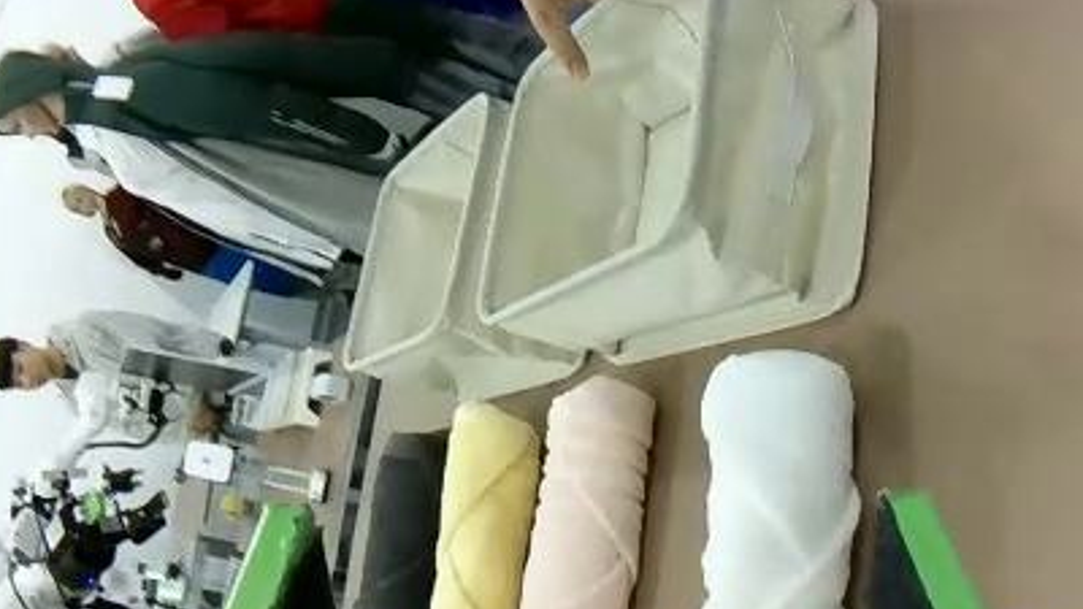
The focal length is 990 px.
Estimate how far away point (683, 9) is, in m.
0.669
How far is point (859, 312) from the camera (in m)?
0.551
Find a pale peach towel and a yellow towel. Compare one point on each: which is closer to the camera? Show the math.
Pale peach towel: pixel (580, 572), depth ~ 62.7 cm
Yellow towel: pixel (491, 450), depth ~ 79.5 cm
Comparison: 62.7 < 79.5
Closer: pale peach towel
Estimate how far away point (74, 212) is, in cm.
522.3
